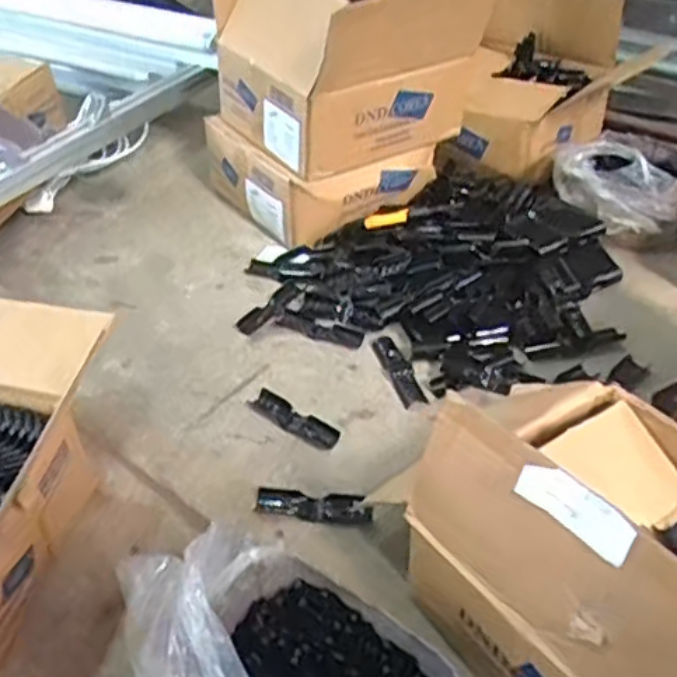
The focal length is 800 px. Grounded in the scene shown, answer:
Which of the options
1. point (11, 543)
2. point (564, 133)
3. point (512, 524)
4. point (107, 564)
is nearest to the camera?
point (512, 524)

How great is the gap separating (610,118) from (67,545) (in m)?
1.173

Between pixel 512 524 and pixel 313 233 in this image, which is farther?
pixel 313 233

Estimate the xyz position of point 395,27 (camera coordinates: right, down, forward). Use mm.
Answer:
(87, -474, 1220)

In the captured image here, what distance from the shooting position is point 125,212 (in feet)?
4.471

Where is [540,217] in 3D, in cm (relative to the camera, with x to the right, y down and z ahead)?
(30.5, -18.2, 122.5)

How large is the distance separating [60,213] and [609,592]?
112.1cm

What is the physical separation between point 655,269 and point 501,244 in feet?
0.750

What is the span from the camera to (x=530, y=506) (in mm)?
621

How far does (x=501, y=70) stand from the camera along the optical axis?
57.51 inches

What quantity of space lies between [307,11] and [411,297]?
1.406 ft

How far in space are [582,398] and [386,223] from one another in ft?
1.593

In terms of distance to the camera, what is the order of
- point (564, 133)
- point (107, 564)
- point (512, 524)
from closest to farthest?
1. point (512, 524)
2. point (107, 564)
3. point (564, 133)

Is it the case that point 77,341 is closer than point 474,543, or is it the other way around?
point 474,543

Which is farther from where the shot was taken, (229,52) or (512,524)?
(229,52)

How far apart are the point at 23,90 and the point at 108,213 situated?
16.21 inches

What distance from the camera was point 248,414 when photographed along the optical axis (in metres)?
0.990

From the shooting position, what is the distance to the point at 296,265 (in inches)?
48.14

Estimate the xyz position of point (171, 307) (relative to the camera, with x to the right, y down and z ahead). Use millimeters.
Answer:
(-243, -45, 1162)

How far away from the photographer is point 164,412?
3.374ft

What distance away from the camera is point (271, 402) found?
0.995m

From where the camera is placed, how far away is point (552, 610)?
2.032ft

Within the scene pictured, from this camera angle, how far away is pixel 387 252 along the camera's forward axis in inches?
47.35
